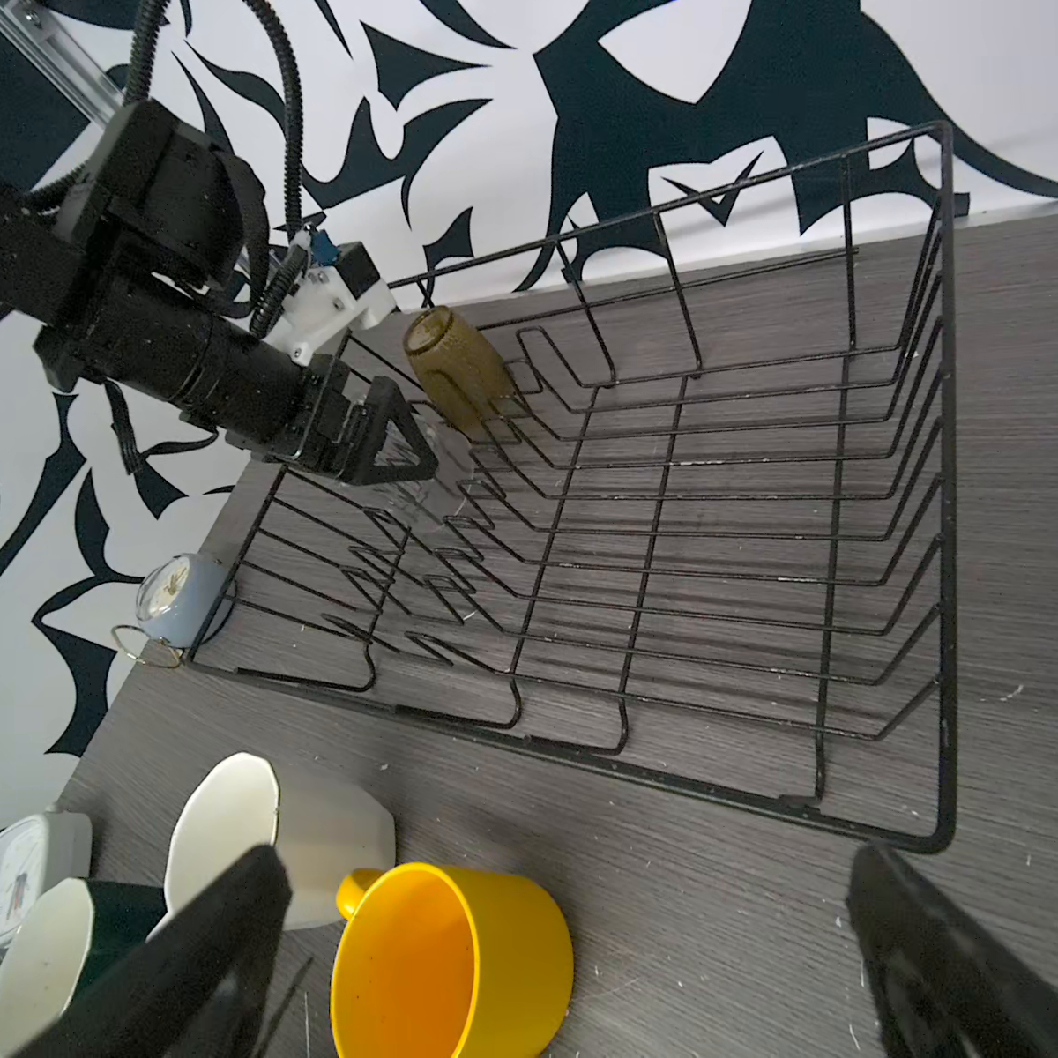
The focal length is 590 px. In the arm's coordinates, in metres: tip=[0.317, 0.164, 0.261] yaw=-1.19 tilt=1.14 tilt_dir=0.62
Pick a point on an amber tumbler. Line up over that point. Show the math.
Amber tumbler: pixel (460, 372)
Where the gripper would land: (814, 937)
Offset right in the picture ≈ -0.175 m
Offset up in the picture ≈ 0.366 m
Picture right, in the arm's axes = (cos(yaw), sin(yaw)) = (cos(-1.19), sin(-1.19)) = (0.372, -0.928)
Picture up, in the arm's axes = (-sin(yaw), cos(yaw)) = (0.928, 0.372)
Move = offset right × picture right + offset up × picture up = -0.175 × (0.372, -0.928) + 0.366 × (0.928, 0.372) = (0.275, 0.299) m
New position = tip + move = (0.317, 0.164) + (0.275, 0.299) = (0.592, 0.463) m
Length of the move = √(0.275² + 0.299²) = 0.406 m
Lined up already (within 0.02 m)? 0.406 ≥ 0.02, so no
